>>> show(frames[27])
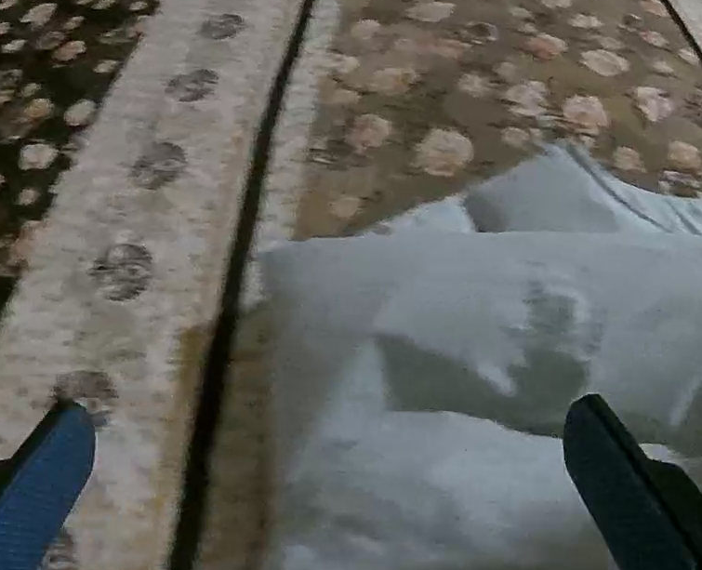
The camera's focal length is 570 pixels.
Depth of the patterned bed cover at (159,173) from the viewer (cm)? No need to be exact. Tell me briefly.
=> It's 43 cm away.
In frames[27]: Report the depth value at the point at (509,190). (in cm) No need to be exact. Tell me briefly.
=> 33 cm, roughly.
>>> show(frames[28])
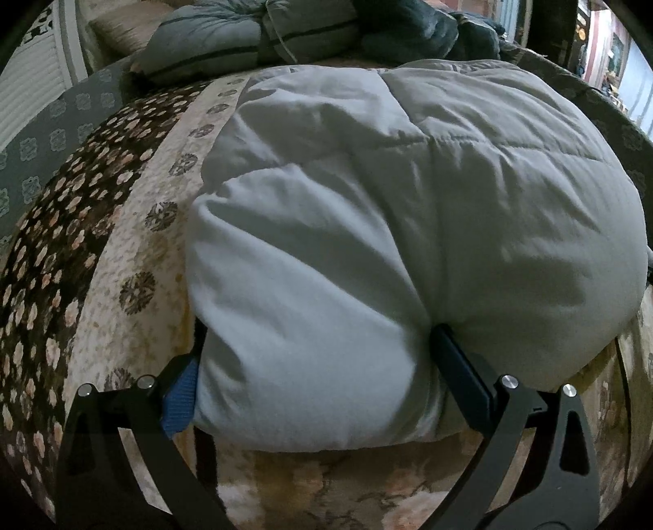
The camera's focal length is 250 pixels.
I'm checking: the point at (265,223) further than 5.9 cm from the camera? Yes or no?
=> yes
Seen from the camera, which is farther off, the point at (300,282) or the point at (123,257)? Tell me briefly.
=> The point at (123,257), I'd say.
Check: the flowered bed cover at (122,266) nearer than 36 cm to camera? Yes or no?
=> yes
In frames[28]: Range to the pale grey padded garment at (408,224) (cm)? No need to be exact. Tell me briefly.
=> About 9 cm from the camera.
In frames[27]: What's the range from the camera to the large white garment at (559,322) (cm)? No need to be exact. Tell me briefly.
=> The large white garment at (559,322) sits about 25 cm away.
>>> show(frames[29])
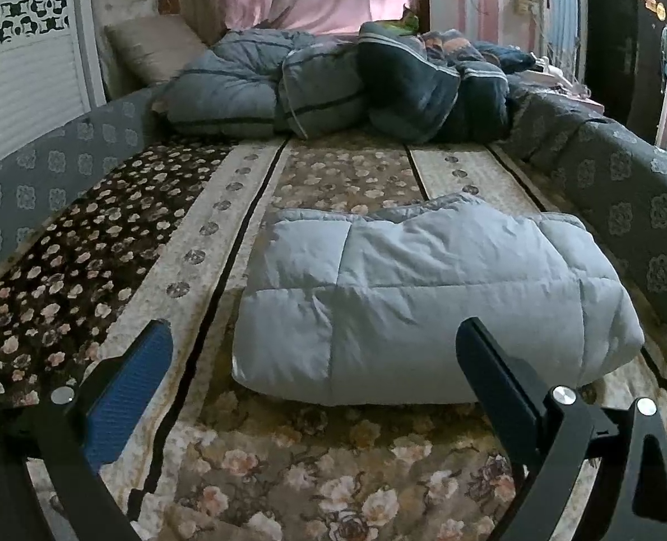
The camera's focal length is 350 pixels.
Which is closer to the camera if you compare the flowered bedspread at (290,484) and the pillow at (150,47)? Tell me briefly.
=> Closer: the flowered bedspread
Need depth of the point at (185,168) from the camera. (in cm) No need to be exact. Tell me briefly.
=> Maybe 104 cm.
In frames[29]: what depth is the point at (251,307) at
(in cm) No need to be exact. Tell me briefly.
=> Its depth is about 42 cm.
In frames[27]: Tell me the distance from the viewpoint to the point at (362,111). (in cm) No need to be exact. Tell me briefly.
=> It's 45 cm away.
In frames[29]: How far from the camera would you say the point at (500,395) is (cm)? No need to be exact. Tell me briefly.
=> About 9 cm from the camera.
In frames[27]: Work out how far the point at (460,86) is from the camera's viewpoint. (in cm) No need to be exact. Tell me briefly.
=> The depth is 46 cm.
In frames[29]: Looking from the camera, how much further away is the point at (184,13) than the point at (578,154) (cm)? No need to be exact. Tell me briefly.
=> I'd say 93 cm.
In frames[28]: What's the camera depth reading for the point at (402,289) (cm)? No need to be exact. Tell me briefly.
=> The depth is 9 cm.
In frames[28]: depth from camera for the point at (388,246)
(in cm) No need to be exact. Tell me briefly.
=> 9 cm, roughly.
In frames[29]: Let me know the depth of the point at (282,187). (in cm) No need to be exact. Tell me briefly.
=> The depth is 90 cm.
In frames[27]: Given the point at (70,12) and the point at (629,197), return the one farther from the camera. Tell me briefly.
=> The point at (70,12) is more distant.
